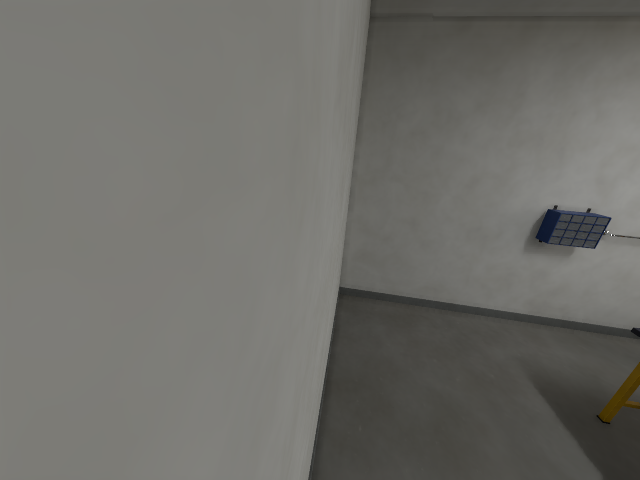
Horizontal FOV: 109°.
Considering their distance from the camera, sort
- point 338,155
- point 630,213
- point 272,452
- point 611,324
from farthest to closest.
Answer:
point 611,324 > point 630,213 > point 338,155 > point 272,452

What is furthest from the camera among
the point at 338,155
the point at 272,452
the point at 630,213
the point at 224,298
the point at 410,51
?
the point at 630,213

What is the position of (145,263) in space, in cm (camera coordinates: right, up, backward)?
(-5.5, -0.7, -7.3)

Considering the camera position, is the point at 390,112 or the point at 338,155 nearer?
the point at 338,155

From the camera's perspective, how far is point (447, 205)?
2.351 meters

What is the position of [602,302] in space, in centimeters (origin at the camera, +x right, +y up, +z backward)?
(299.2, -66.2, -243.5)

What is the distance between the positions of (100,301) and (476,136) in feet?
8.883

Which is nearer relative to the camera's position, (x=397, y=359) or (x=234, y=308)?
(x=234, y=308)

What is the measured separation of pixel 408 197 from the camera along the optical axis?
238.6cm

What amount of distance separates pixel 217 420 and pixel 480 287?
3123 millimetres

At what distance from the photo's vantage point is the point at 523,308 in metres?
2.599

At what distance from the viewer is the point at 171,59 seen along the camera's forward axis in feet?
0.240

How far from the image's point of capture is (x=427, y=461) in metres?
1.365

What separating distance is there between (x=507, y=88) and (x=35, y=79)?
9.230ft

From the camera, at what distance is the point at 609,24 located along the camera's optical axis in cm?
172.4

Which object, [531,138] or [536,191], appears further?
[536,191]

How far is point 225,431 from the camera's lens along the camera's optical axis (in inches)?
5.71

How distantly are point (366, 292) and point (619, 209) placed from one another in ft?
8.152

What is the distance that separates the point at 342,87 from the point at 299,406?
2.411ft

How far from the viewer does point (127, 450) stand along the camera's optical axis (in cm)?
7.4

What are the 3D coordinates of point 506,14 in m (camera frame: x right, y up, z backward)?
(1.442, 1.744, -1.778)

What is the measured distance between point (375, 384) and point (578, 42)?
309.3 cm

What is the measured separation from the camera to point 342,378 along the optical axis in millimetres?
1830
